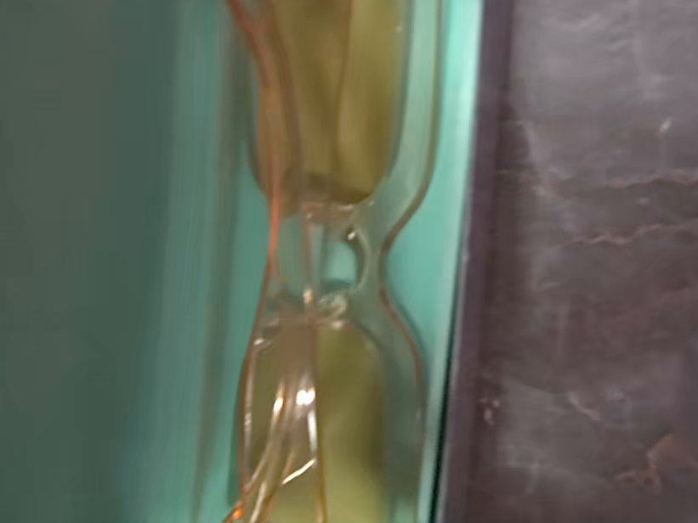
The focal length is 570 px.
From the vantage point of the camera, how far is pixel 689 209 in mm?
104

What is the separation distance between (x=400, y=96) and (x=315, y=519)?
0.080 meters

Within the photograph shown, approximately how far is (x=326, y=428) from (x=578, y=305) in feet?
0.183

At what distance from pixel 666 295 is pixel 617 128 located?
0.032 metres

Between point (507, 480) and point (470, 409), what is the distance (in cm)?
1.6

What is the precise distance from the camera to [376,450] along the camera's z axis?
4.42 inches

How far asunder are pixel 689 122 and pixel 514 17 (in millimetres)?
40

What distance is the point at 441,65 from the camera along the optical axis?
10.7 cm

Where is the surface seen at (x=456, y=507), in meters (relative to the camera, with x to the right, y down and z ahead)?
(0.023, 0.048, 0.115)

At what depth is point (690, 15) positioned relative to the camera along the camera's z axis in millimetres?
104

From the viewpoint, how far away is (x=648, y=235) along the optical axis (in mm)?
107

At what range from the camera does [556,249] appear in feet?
0.371

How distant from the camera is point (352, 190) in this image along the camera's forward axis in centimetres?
11.3

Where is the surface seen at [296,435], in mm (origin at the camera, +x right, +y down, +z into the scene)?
(-10, 33, 116)

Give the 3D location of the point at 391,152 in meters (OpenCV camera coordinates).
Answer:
(0.009, -0.019, 0.111)

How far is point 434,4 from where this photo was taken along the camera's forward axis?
10.7 centimetres

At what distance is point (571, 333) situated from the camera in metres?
0.112
